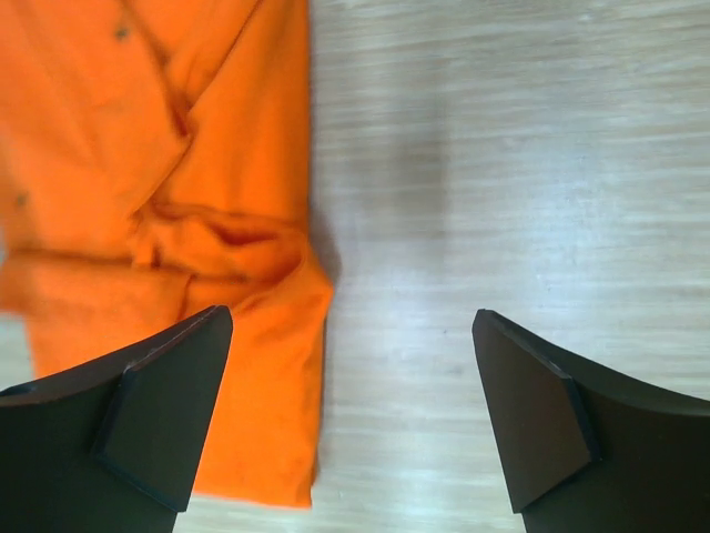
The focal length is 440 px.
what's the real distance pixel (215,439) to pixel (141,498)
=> Approximately 21.0 cm.
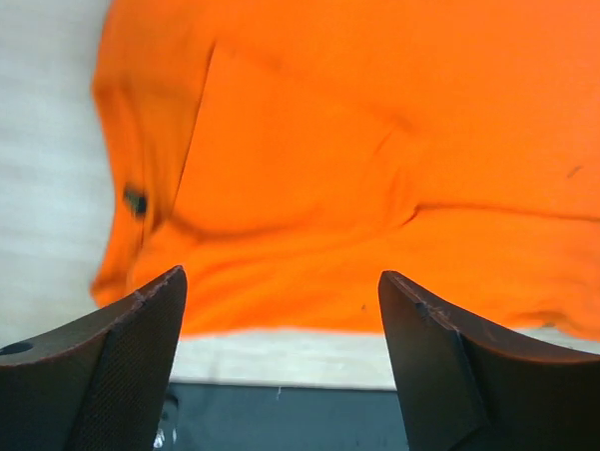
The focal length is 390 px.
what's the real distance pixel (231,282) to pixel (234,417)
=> Approximately 13.4 cm.
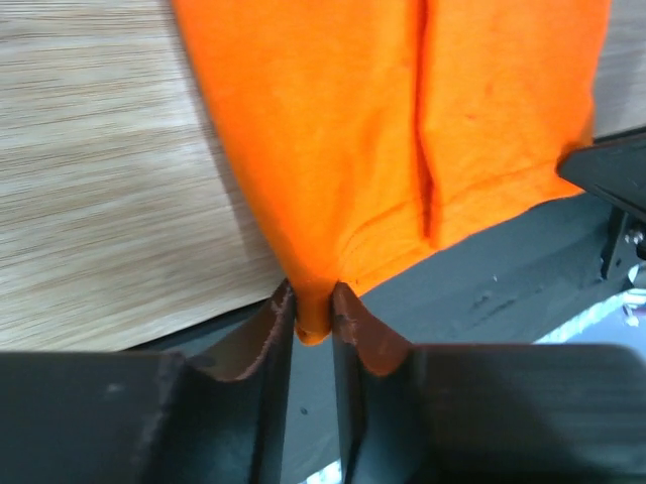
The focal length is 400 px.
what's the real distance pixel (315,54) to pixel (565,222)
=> Approximately 19.2 cm.
